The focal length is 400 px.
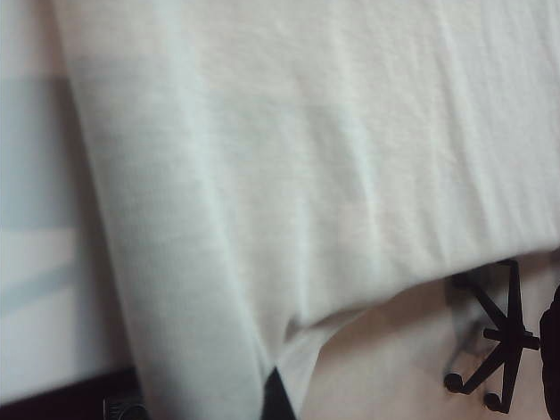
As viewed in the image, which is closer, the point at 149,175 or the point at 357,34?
the point at 149,175

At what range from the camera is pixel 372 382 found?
4.045ft

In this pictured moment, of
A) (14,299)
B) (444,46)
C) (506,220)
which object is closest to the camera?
(14,299)

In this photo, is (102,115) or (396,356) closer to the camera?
(102,115)

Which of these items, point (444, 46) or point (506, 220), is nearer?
point (444, 46)

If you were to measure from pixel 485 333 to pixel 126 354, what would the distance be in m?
1.82

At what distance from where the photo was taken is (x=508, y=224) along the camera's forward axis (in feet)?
0.65

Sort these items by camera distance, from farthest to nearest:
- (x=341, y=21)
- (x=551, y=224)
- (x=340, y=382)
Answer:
(x=340, y=382) → (x=551, y=224) → (x=341, y=21)

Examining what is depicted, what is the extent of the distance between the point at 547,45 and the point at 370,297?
210mm

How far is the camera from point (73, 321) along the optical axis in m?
0.08

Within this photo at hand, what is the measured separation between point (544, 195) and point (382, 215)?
0.15 meters

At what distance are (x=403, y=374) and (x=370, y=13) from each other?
1.40 meters

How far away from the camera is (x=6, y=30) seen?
0.226ft

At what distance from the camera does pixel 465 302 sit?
1.59 meters

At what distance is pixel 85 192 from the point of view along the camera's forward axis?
0.08 metres

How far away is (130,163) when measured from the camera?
80 mm

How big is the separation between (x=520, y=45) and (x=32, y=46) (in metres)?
0.22

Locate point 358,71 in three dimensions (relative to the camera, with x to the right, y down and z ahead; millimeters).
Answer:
(25, -44, 128)

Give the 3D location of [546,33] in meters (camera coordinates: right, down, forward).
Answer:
(0.156, -0.104, 0.235)

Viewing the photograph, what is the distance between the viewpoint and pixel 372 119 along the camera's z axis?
13.2 centimetres

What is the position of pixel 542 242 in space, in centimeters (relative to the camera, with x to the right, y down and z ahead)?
(14.8, 1.8, 22.6)

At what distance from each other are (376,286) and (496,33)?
5.67 inches

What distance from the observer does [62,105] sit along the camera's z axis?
0.08 m
